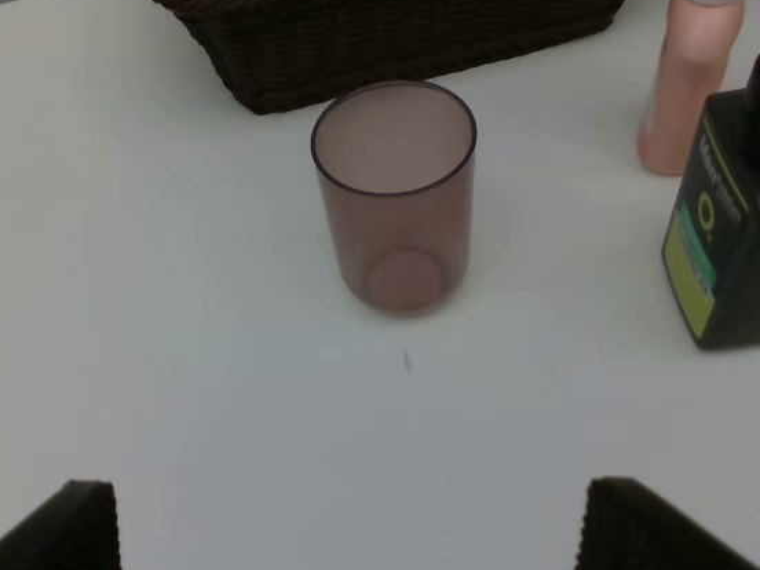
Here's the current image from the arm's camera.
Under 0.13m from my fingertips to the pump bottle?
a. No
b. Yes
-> a
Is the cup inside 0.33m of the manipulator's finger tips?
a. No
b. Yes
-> b
